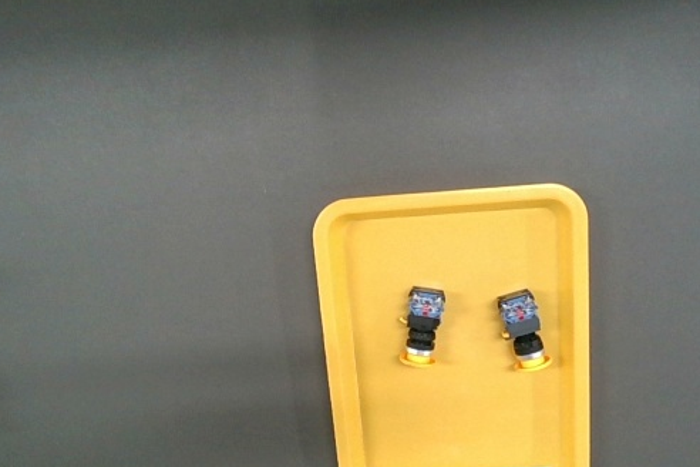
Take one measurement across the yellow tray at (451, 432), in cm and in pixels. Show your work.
True span ~ 26.4 cm
Opposite edges: (326, 358), (587, 339)
Span in pixels = sqrt((587 - 326)**2 + (358 - 339)**2) = 262 px
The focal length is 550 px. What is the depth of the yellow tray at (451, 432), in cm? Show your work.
Distance = focal length * true span / span in pixels = 550 * 26.4 / 262 = 55.4 cm
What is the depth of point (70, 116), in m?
0.569
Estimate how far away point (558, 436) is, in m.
0.596
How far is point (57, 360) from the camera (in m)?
0.628
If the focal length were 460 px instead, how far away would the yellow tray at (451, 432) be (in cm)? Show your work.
Distance = focal length * true span / span in pixels = 460 * 26.4 / 262 = 46.4 cm
